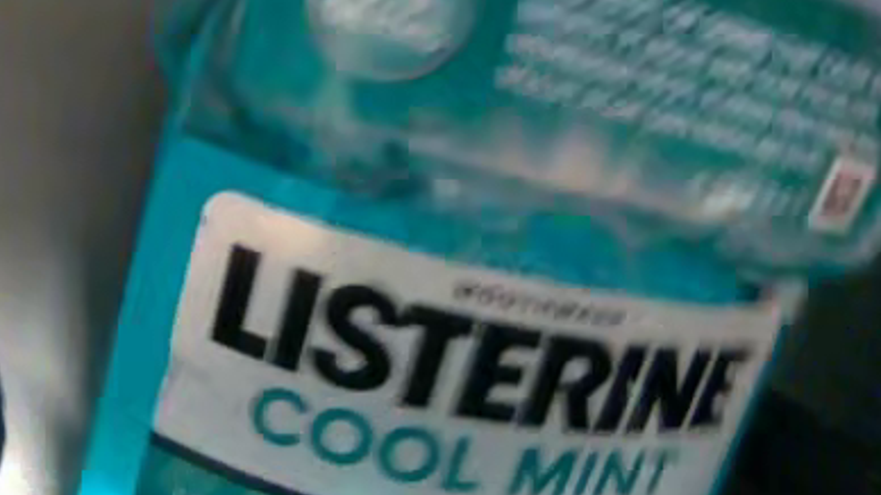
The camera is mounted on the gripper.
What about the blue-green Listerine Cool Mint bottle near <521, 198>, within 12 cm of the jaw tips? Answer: Yes.
